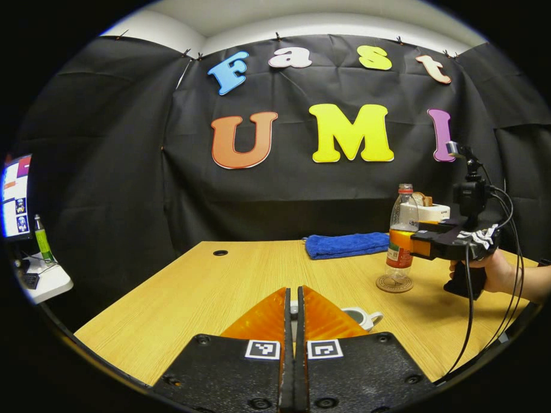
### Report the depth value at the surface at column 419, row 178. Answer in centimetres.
63.0

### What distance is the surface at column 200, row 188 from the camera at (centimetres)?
80.1

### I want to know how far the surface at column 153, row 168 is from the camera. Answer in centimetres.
73.3

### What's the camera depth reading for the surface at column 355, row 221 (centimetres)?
71.3

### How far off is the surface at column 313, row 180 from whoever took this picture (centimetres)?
72.5

